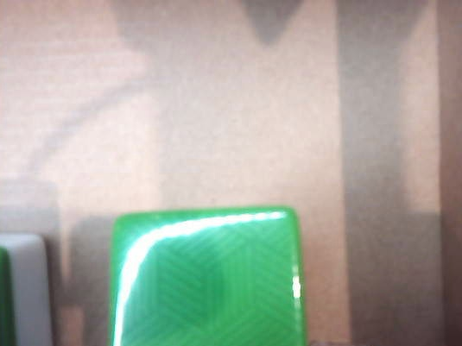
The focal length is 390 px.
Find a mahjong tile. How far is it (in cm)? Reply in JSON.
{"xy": [210, 311], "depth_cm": 6.0}
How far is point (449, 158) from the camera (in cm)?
10.5
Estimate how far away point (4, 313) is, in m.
0.080
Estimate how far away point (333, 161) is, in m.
0.108
